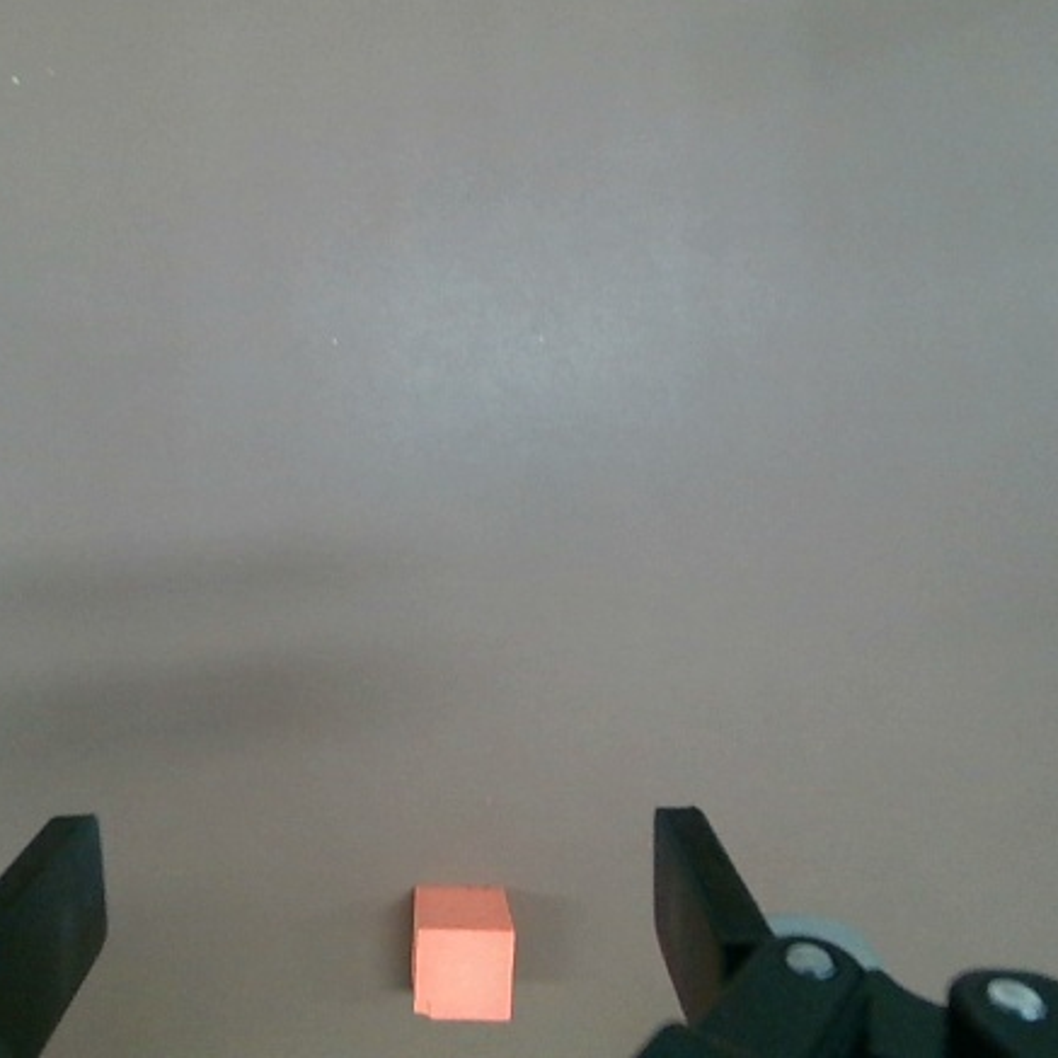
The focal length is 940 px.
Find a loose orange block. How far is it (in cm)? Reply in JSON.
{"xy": [463, 952], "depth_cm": 59.0}
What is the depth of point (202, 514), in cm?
61.6
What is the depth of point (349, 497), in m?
0.622
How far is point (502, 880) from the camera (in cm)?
64.5
